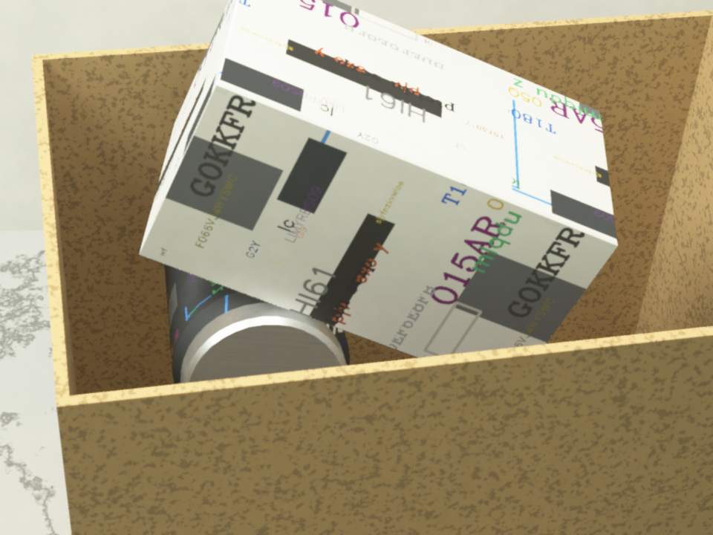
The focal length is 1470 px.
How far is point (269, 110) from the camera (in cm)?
48.4
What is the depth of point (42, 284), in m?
0.820
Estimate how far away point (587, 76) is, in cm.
65.8
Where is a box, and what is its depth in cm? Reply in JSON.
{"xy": [382, 183], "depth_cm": 50.0}
